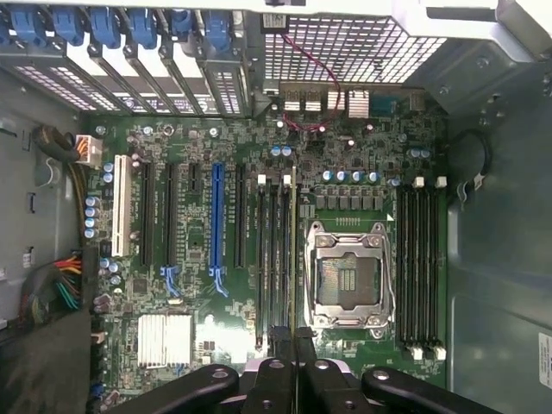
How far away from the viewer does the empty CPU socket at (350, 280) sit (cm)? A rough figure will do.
30 centimetres
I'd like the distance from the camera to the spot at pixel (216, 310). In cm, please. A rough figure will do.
30 centimetres
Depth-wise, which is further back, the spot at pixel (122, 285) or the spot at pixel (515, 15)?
the spot at pixel (122, 285)
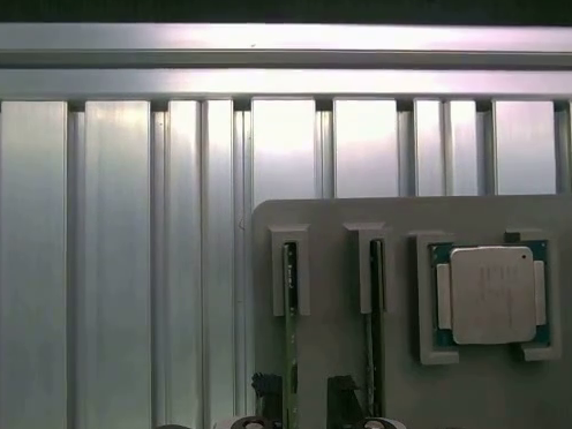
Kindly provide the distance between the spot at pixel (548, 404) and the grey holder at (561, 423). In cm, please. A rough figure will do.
1 centimetre
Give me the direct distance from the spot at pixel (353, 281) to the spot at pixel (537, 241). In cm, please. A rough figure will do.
9 centimetres
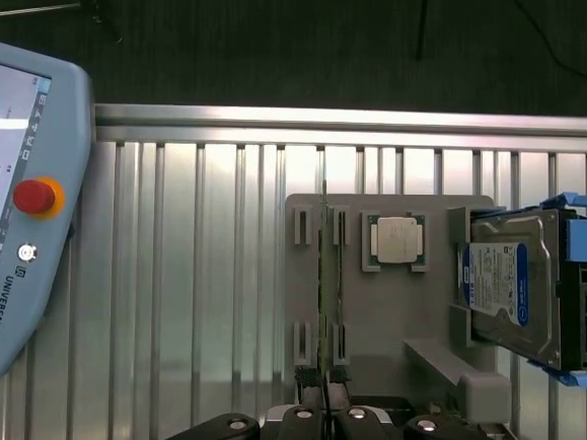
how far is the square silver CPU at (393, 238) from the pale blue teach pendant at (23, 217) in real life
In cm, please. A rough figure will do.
33 centimetres
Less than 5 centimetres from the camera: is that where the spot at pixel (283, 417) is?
no
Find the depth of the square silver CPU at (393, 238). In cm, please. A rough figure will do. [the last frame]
37 centimetres
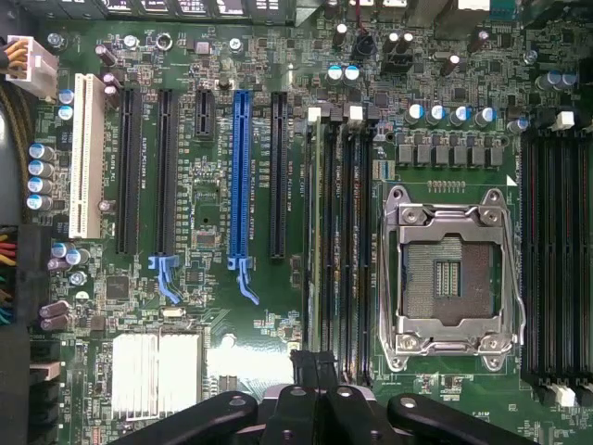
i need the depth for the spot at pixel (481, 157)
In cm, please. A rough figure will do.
20 centimetres
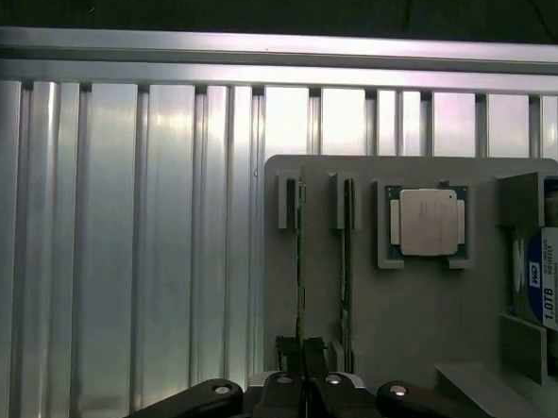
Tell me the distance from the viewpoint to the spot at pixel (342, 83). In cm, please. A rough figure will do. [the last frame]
26 centimetres
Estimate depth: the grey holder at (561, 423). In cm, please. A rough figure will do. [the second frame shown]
21 centimetres
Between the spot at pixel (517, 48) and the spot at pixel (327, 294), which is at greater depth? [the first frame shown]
the spot at pixel (327, 294)
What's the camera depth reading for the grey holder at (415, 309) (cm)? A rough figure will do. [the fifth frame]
25 centimetres
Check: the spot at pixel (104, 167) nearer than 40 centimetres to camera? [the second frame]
yes
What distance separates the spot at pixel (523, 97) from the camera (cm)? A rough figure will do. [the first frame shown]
21 centimetres
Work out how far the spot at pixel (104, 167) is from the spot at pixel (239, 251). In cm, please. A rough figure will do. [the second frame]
8 centimetres
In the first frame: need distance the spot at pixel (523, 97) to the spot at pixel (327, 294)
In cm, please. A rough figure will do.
20 centimetres
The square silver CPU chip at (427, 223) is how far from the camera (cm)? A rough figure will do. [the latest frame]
24 centimetres
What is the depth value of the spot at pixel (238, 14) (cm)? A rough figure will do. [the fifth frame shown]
111 centimetres
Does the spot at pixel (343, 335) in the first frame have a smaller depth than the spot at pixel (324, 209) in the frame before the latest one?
no
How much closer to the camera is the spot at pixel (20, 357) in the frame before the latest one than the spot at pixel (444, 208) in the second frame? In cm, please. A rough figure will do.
5 centimetres
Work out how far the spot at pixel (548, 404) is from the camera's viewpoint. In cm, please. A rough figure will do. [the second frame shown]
21 centimetres
